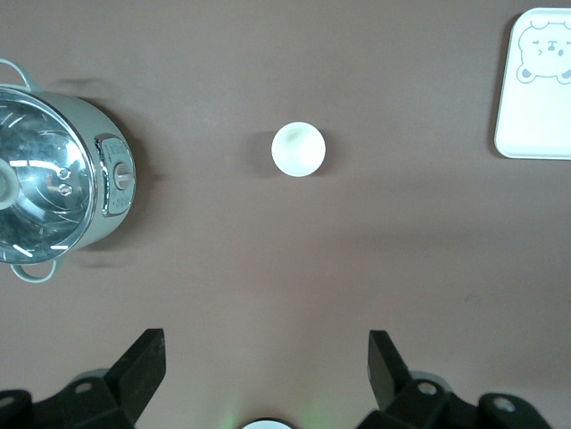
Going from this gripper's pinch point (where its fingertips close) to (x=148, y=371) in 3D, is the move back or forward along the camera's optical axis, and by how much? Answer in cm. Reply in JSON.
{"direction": "back", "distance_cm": 3.0}

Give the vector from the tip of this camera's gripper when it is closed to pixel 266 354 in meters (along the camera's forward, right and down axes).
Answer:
(0.499, -0.032, 0.199)

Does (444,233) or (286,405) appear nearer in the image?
(444,233)

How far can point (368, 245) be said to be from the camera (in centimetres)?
61.1

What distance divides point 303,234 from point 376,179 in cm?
15.7

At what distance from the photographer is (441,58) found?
54.2cm

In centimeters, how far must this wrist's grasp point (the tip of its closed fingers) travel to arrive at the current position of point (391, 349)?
6.1

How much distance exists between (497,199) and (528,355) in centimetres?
31.3

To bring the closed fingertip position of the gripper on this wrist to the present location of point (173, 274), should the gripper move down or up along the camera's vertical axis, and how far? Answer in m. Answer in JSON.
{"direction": "down", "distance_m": 0.041}

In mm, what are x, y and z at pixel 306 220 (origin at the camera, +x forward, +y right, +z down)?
(604, 32, 3)

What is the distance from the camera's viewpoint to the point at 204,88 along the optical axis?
0.562 m

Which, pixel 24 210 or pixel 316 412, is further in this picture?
pixel 316 412

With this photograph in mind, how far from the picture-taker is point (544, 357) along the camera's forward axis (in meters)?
0.650

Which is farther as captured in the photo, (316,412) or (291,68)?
(316,412)

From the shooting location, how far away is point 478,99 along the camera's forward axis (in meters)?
0.554

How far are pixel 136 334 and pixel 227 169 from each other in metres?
0.367

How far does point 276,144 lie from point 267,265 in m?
0.231

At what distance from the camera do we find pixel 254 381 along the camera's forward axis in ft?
2.219

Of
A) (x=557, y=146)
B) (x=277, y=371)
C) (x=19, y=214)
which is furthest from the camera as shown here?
(x=277, y=371)

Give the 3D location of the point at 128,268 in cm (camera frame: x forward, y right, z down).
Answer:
(63.3, -29.5, 9.2)

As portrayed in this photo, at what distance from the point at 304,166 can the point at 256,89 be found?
0.162m

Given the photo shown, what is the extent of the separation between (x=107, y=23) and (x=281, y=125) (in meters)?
0.318

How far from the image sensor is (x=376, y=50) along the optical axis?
543mm

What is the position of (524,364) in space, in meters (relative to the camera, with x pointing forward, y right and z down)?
(0.654, 0.450, 0.278)

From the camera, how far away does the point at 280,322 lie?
0.648 metres

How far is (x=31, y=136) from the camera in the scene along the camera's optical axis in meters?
0.511

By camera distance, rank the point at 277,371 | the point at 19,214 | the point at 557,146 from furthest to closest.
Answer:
the point at 277,371 > the point at 557,146 > the point at 19,214
